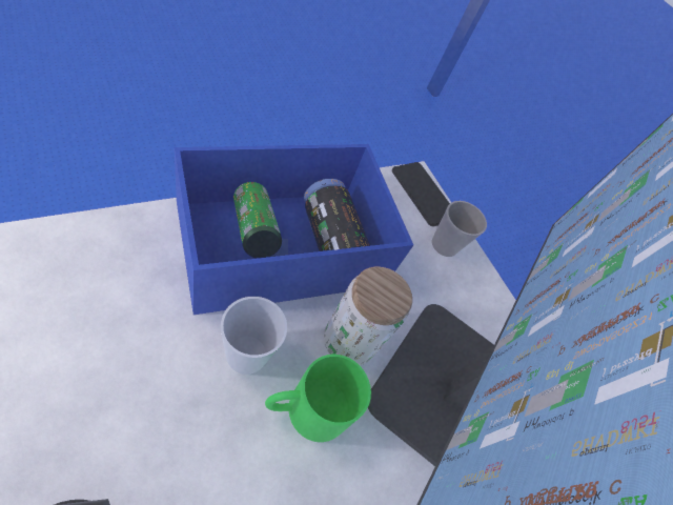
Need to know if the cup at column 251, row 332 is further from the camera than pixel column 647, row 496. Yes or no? yes
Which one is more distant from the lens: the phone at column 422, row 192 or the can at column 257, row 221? phone
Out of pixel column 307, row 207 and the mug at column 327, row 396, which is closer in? mug at column 327, row 396
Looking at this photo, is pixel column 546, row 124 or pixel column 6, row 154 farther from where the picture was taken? pixel column 546, row 124
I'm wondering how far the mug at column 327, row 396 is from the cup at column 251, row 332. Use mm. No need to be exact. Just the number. 133
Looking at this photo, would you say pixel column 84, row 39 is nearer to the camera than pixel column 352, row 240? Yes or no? no
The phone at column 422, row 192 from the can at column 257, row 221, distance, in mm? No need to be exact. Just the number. 391
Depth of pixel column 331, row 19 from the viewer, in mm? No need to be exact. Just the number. 2354
